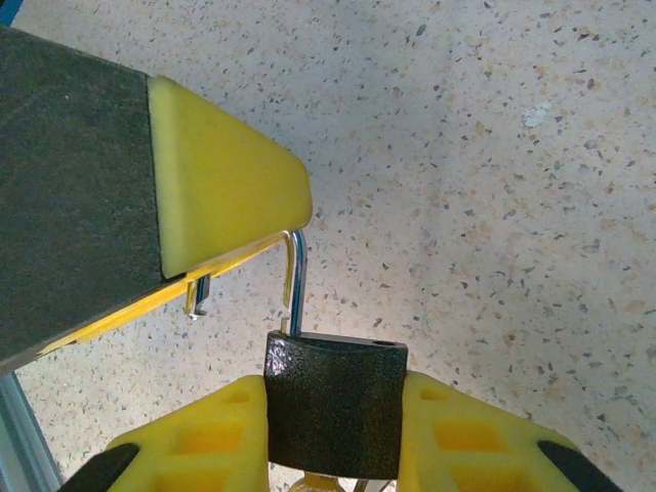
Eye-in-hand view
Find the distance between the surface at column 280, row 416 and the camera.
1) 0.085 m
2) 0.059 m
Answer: 1
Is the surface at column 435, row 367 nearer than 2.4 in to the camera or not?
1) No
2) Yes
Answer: 1
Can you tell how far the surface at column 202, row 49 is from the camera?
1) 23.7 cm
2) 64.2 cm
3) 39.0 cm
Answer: 1
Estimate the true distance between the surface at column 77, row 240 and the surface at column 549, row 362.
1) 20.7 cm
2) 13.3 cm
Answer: 2
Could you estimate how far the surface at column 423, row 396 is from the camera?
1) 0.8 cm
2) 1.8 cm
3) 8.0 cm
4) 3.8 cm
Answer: 3
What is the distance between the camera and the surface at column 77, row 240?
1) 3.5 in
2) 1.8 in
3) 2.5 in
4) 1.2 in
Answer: 3
